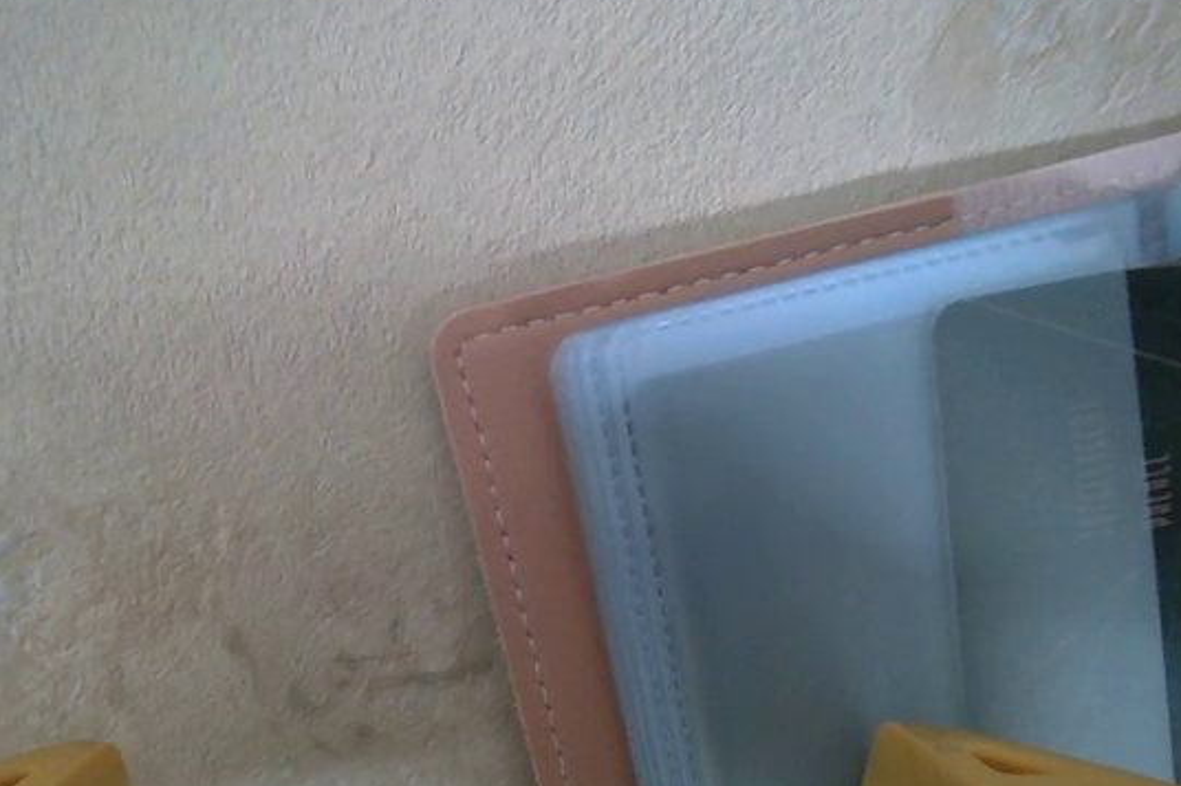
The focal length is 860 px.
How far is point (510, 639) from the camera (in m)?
0.10
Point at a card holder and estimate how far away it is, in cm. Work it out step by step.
Position in the image: (759, 437)
Edge pixels: (614, 684), (1152, 562)
Size in pixels = √((1152 - 614)² + (684 - 562)²) = 552 px
Real size ≈ 5.8 cm
Distance = focal length · real size / size in pixels = 860 · 5.8 / 552 = 9.0 cm
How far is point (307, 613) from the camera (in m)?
0.10
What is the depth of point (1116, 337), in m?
0.09
